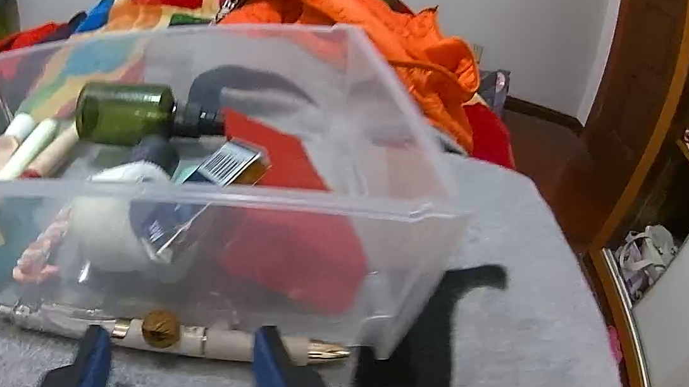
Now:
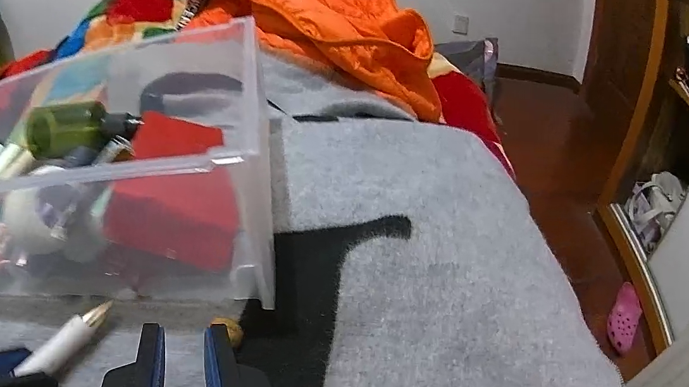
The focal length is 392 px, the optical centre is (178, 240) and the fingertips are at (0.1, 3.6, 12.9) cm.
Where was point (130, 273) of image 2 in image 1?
[229, 305]
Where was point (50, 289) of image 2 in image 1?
[114, 310]
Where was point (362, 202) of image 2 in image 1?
[460, 246]
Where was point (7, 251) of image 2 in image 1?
[52, 256]
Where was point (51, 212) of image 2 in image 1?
[156, 233]
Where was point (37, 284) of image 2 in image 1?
[98, 303]
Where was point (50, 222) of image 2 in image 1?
[152, 242]
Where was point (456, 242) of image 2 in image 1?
[539, 297]
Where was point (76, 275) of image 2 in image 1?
[155, 298]
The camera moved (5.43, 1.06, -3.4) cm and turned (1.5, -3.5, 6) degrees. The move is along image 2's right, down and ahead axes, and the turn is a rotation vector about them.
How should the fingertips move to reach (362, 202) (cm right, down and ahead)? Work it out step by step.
In image 1: (460, 246)
Lens distortion: too large to triangulate
Depth by eye ≈ 18.0 cm
Right of the camera ≈ 9.2 cm
Down from the camera ≈ -1.9 cm
From the fingertips = (right, down, depth) - fingertips = (9.2, -1.9, 18.0) - (0.1, 3.6, 12.9) = (9.1, -5.5, 5.1) cm
Between the fingers? no
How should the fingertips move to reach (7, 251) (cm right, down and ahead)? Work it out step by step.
In image 1: (52, 256)
Lens distortion: too large to triangulate
Depth by eye ≈ 16.8 cm
Right of the camera ≈ -7.9 cm
Down from the camera ≈ 0.5 cm
From the fingertips = (right, down, depth) - fingertips = (-7.9, 0.5, 16.8) - (0.1, 3.6, 12.9) = (-8.0, -3.1, 3.9) cm
Between the fingers? no
